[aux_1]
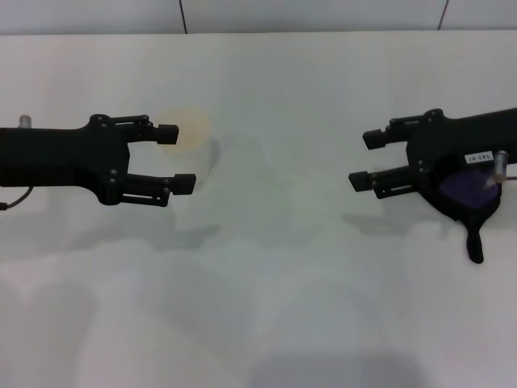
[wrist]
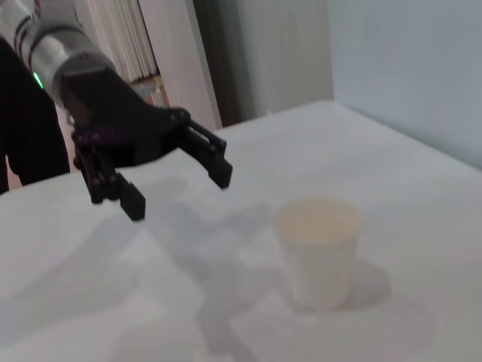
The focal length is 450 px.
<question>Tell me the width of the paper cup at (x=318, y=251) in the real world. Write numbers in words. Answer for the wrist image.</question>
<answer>Six centimetres</answer>
